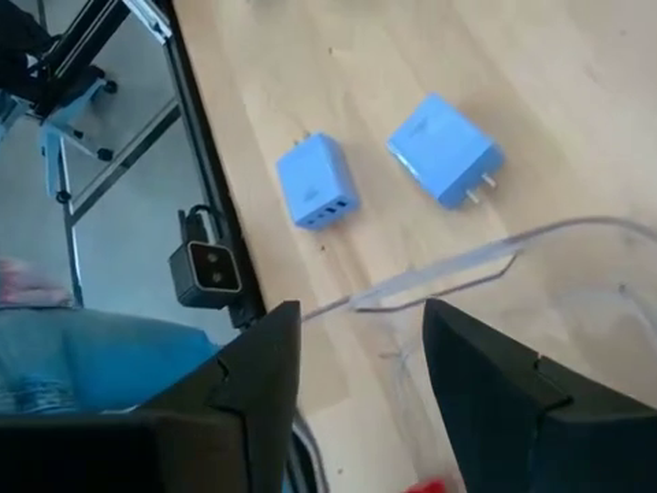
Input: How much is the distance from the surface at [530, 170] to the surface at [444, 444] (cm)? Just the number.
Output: 17.0
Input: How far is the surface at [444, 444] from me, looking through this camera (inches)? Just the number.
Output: 10.4
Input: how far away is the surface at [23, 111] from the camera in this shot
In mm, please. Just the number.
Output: 639
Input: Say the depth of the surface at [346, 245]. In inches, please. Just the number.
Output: 12.9
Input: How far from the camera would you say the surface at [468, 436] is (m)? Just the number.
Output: 0.082
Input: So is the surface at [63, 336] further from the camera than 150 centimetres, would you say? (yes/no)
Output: no
